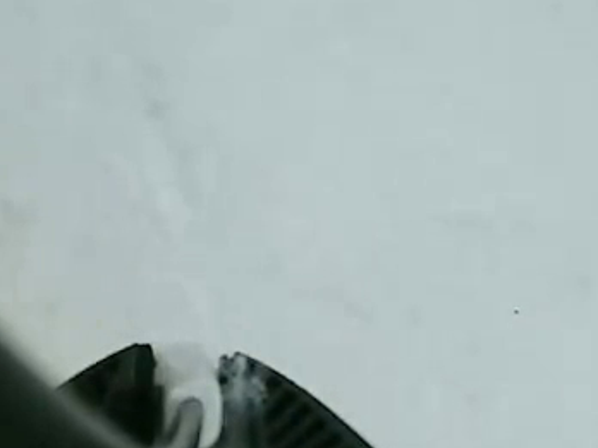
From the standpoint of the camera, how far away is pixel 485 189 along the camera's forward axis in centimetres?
24.9

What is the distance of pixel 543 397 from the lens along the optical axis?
0.231m

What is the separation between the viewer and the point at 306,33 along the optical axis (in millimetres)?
254

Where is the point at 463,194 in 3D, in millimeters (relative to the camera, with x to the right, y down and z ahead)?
(49, -9, 247)

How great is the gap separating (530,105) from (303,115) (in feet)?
0.240

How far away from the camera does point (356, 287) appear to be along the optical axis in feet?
0.754

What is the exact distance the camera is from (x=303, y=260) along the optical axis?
229 millimetres

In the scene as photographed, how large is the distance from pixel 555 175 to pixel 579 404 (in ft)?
0.229

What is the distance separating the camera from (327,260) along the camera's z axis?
0.231 meters

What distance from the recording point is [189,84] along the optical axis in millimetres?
239

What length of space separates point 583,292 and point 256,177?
0.102 m

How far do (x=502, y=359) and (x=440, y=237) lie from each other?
0.129ft

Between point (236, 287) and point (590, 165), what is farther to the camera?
point (590, 165)

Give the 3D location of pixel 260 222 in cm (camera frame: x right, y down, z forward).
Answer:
(-1.1, -0.1, 23.0)

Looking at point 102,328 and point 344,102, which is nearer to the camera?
point 102,328

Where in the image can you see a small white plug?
[186,381]

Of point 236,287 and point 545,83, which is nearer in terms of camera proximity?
point 236,287

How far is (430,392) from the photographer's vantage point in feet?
0.737
